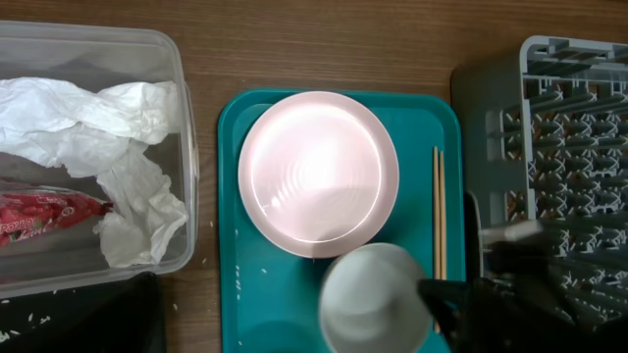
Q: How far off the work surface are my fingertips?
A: 10.8 inches
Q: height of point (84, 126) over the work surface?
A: 1.5 inches
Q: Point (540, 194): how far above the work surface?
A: 0.8 inches
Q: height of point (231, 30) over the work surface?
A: 0.0 inches
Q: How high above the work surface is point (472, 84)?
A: 1.5 inches
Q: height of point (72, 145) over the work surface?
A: 1.6 inches
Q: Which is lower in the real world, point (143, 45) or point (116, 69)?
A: point (116, 69)
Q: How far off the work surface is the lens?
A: 14.5 inches
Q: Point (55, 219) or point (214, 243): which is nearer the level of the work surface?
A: point (214, 243)
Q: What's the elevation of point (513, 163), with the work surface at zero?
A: 3.5 inches
